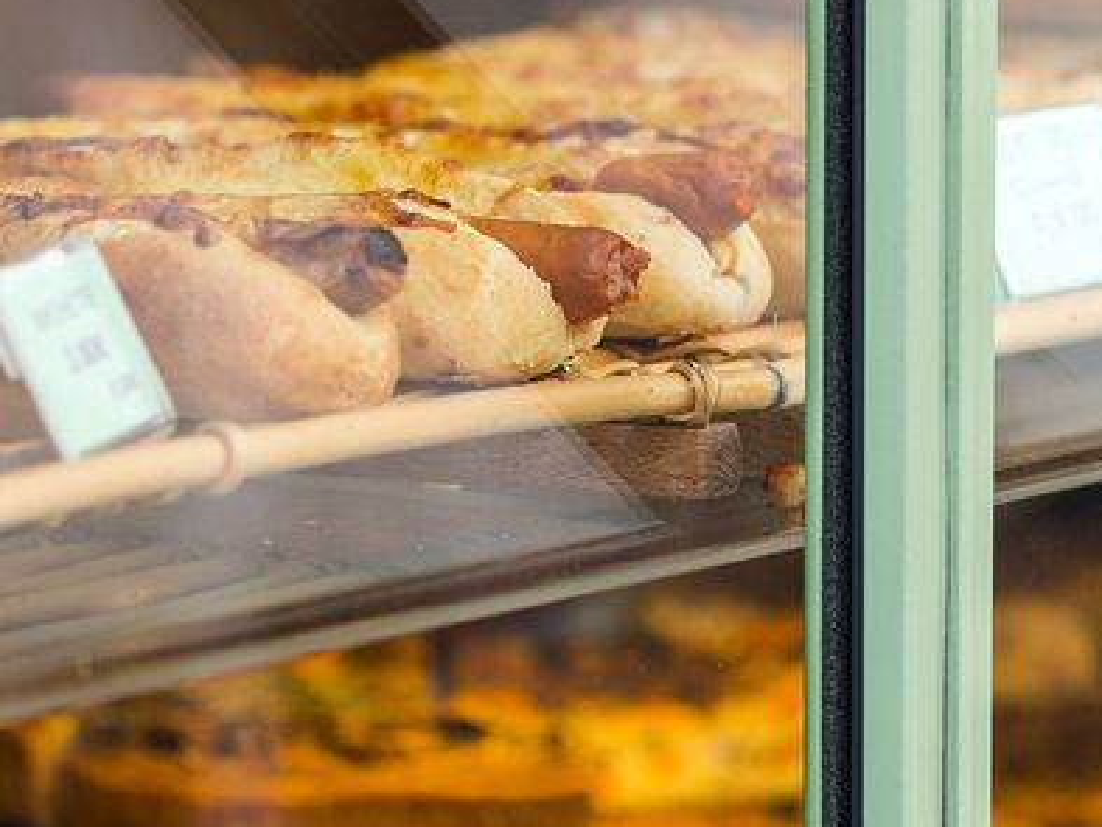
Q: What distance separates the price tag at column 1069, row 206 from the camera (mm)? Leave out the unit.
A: 809
